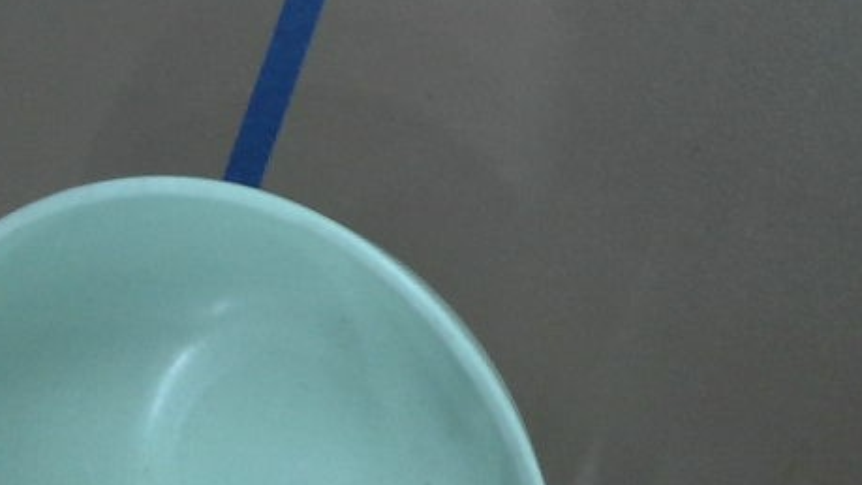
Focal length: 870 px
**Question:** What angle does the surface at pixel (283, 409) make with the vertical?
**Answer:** 77 deg

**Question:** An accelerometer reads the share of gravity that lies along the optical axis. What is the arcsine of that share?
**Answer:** 74 deg

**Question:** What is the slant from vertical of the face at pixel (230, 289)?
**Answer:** 55 deg

